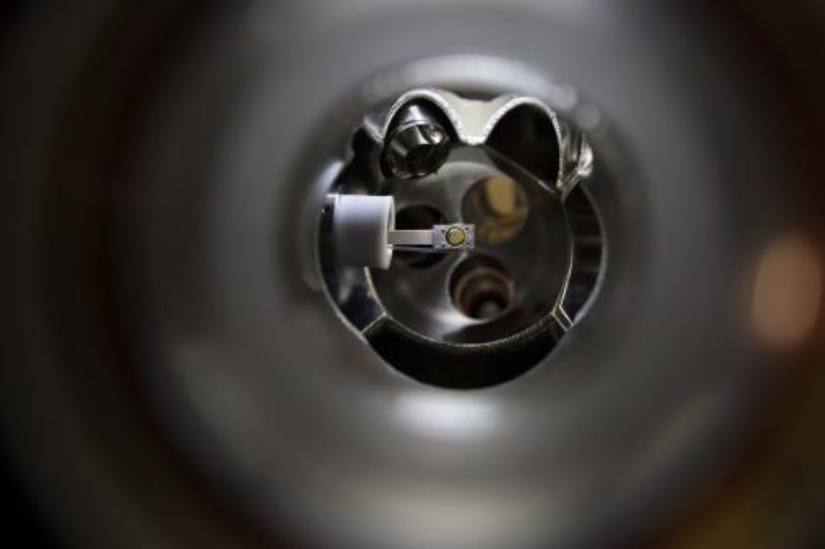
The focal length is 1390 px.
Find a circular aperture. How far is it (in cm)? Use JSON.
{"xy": [482, 287], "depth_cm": 19.0}
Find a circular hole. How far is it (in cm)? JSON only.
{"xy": [495, 209], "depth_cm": 19.0}
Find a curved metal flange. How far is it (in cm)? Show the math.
Location: (487, 123)
Edge pixels: (367, 117), (592, 153)
Span in the image = sqrt((592 - 367)^2 + (153 - 117)^2) = 228 px
Actual span: about 2.9 cm
Depth = focal length * actual span / span in the image = 1390 * 2.9 / 228 = 17.7 cm
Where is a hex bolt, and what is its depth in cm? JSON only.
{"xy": [415, 144], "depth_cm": 17.9}
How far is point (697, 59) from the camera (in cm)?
13.0
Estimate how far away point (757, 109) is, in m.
0.130
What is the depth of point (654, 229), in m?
0.132
